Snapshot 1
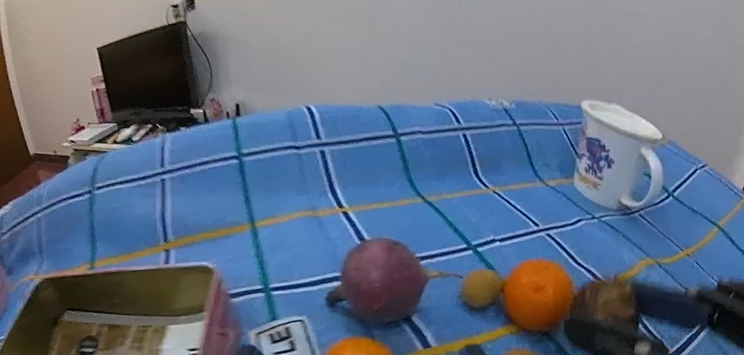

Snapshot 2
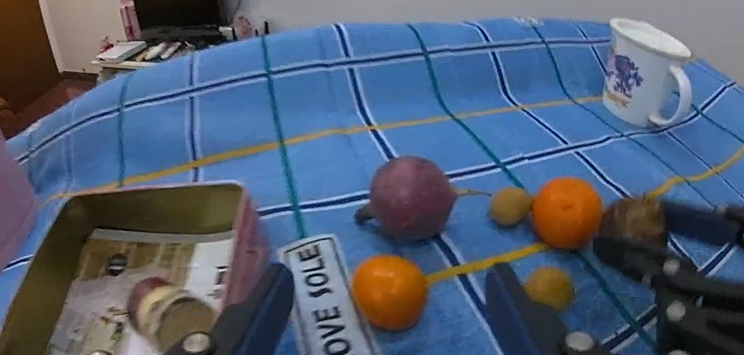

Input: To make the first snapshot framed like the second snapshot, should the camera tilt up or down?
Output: Down.
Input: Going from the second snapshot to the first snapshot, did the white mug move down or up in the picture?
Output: Down.
